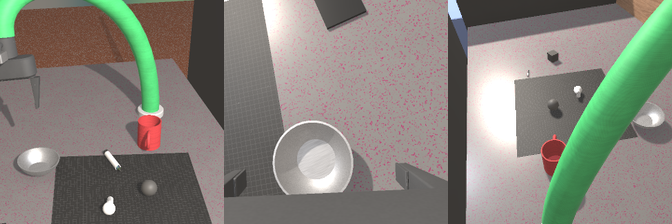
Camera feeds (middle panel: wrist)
**Question:** Approach-axis distance from fingertips to the tile seen at (338, 3), please.
**Answer:** 0.236m.

**Question:** what sideways move puts the gripper in line with the tile seen at (338, 3)?
**Answer:** Right 0.034m.

**Question:** Looking at the wrist camera feed, what's the up/down separation between the tile seen at (338, 3) and the gripper's pointing line?
**Answer:** Up 0.223m.

